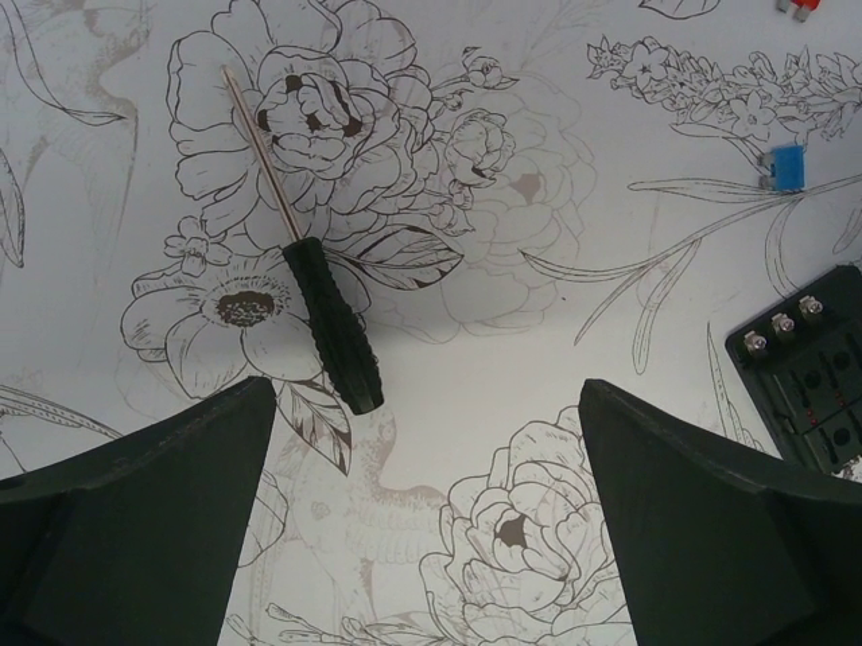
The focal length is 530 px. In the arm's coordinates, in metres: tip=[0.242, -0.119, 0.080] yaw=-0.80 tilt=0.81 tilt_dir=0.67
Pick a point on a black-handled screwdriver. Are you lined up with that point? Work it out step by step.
Black-handled screwdriver: at (348, 360)
Spot straight below the gripper: (397, 352)
Gap right in the image ~ -0.020 m
Gap up in the image ~ -0.001 m
Image right, in the arm's axes = (cos(yaw), sin(yaw)) = (cos(-0.80), sin(-0.80)) = (0.697, -0.717)
Image up, in the arm's axes = (-sin(yaw), cos(yaw)) = (0.717, 0.697)
Move = gap right * image right + gap up * image up = -0.020 * (0.697, -0.717) + (-0.001) * (0.717, 0.697) = (-0.015, 0.014) m
Goal = tip + move = (0.242, -0.119) + (-0.015, 0.014) = (0.227, -0.105) m
Distance to move = sqrt((-0.015)**2 + 0.014**2) = 0.021 m
Lined up (within 0.02 m)? 0.021 >= 0.02, so no
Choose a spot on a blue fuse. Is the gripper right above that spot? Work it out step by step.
Blue fuse: at (785, 162)
Spot straight below the gripper: (397, 352)
Gap right in the image ~ 0.173 m
Gap up in the image ~ 0.083 m
Image right, in the arm's axes = (cos(yaw), sin(yaw)) = (cos(-0.80), sin(-0.80)) = (0.697, -0.717)
Image up, in the arm's axes = (-sin(yaw), cos(yaw)) = (0.717, 0.697)
Move = gap right * image right + gap up * image up = 0.173 * (0.697, -0.717) + 0.083 * (0.717, 0.697) = (0.180, -0.066) m
Goal = tip + move = (0.242, -0.119) + (0.180, -0.066) = (0.422, -0.185) m
Distance to move = sqrt(0.180**2 + (-0.066)**2) = 0.192 m
Lined up (within 0.02 m)? 0.192 >= 0.02, so no
